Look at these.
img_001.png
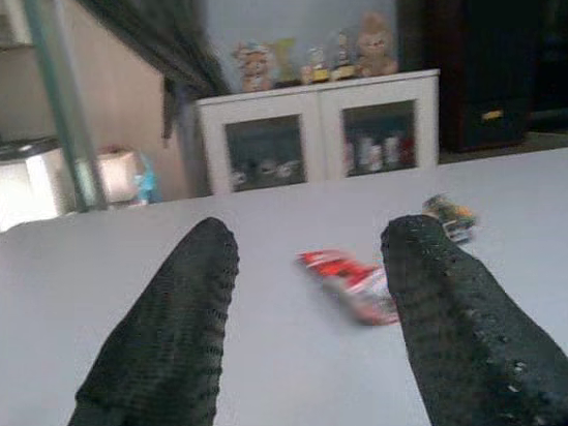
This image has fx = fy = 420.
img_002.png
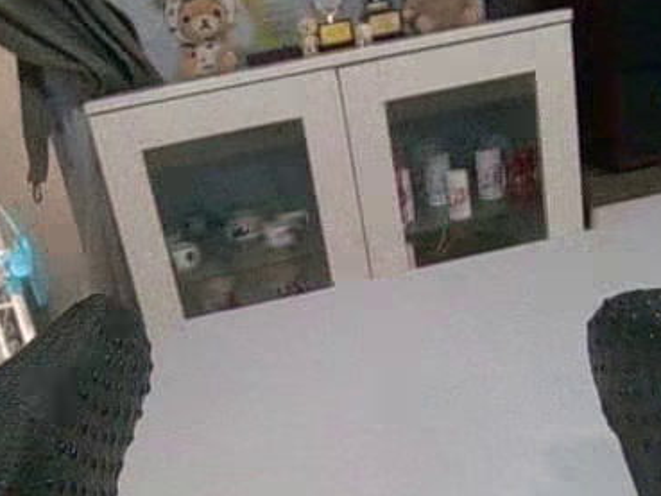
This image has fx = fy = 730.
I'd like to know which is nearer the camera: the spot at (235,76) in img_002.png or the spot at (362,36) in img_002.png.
spot at (235,76) in img_002.png
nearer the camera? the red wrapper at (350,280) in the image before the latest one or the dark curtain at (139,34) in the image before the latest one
red wrapper
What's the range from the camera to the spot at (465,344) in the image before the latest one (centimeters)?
6.4
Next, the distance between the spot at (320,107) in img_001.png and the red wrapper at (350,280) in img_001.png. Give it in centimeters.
86.7
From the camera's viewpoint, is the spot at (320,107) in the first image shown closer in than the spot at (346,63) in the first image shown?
Yes.
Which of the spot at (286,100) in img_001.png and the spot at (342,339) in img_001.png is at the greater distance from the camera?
spot at (286,100) in img_001.png
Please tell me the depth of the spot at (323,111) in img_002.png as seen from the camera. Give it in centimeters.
100.4
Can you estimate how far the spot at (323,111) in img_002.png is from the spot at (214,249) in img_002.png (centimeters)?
24.5
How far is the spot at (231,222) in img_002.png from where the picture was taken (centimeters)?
102.7
